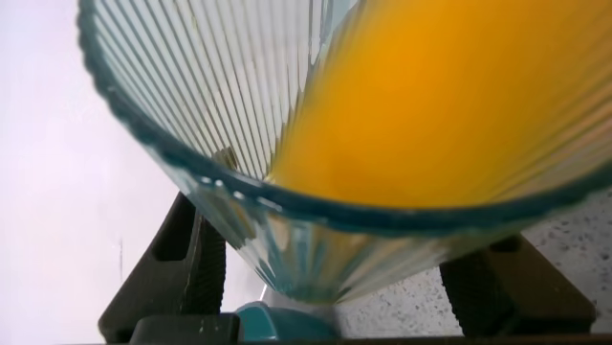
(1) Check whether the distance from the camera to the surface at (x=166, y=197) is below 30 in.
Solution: Yes.
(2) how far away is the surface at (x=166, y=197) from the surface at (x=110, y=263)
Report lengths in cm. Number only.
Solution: 12
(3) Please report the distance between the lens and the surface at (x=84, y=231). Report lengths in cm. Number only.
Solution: 38
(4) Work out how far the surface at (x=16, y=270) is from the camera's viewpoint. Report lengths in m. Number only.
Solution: 0.38
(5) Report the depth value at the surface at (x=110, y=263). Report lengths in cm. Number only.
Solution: 41
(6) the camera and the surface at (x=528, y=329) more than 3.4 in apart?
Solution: No.
